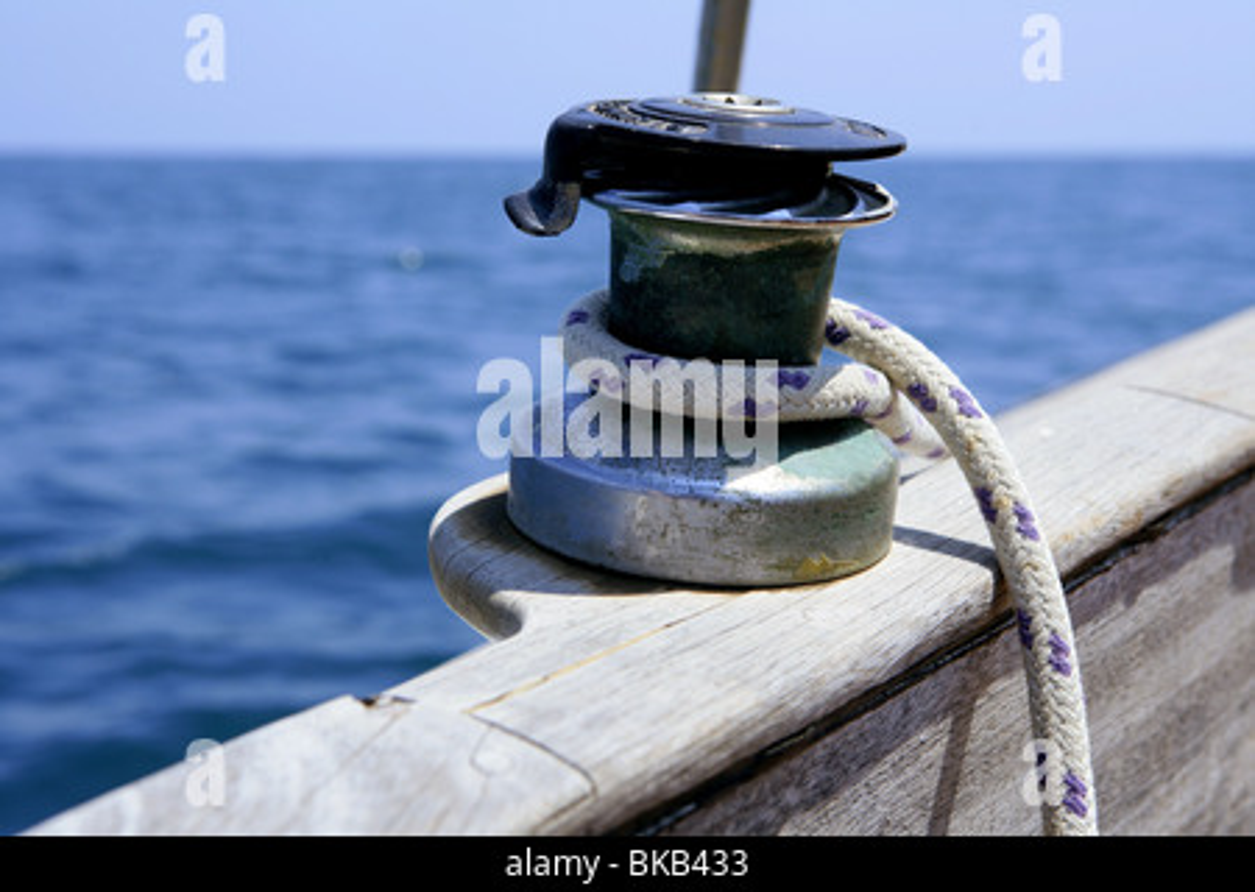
Of the black winch cap at (690, 151) and the metal winch body at (718, 302), the object with the longer maximum extent is the metal winch body.
The estimate for the length of the chrome winch base at (718, 508) is 12 cm.
